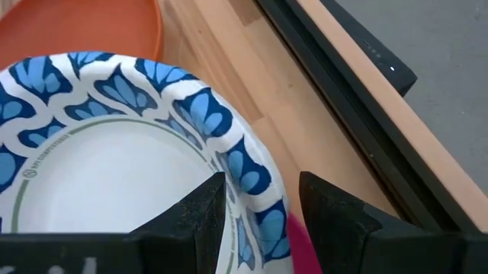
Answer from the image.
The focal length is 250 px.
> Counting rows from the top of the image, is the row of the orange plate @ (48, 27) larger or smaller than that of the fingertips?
smaller
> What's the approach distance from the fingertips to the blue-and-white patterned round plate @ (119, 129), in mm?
36 millimeters
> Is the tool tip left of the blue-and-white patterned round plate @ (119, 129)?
no
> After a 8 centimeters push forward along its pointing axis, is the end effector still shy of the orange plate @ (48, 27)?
yes
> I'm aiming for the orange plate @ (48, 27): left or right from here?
left
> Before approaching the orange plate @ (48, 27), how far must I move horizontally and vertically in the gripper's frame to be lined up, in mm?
198 millimeters left; 72 millimeters up
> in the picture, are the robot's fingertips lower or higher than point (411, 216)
higher
